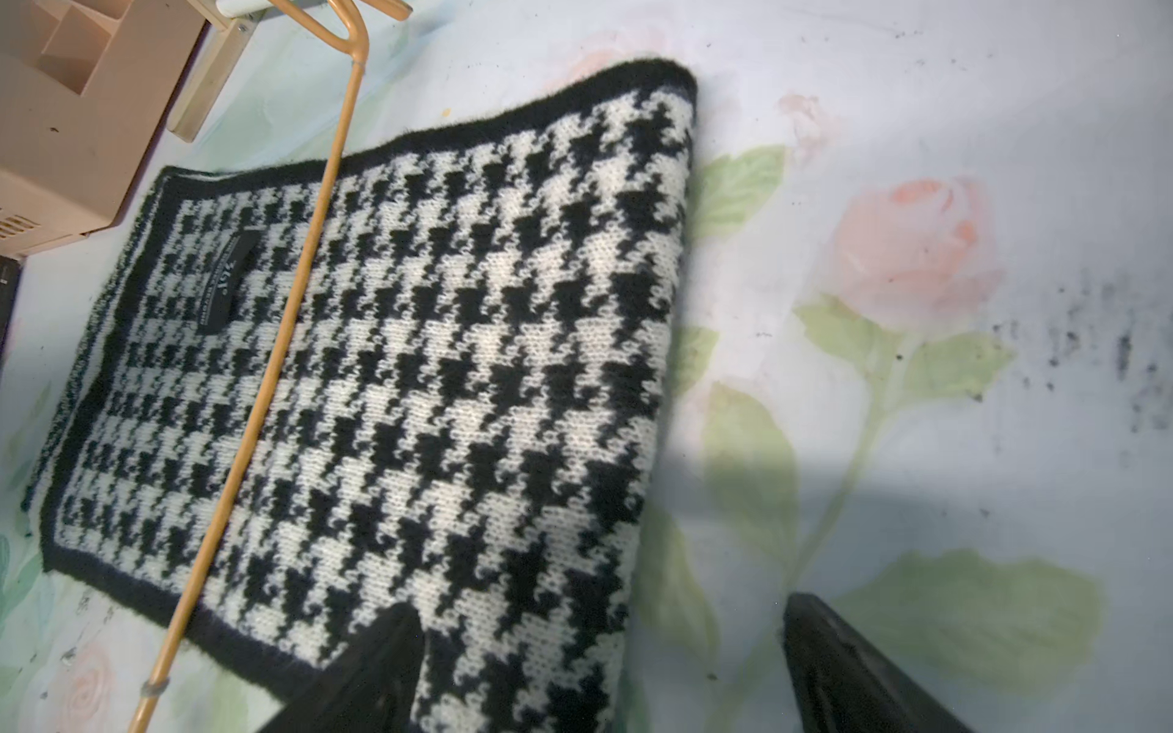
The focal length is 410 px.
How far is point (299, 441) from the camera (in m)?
0.165
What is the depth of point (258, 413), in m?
0.178
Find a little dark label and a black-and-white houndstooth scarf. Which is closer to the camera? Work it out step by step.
Little dark label: at (230, 261), depth ≈ 21.6 cm
Black-and-white houndstooth scarf: at (446, 482), depth ≈ 13.4 cm
Compare the depths: 13.4 < 21.6
Closer: black-and-white houndstooth scarf
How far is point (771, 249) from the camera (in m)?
0.140
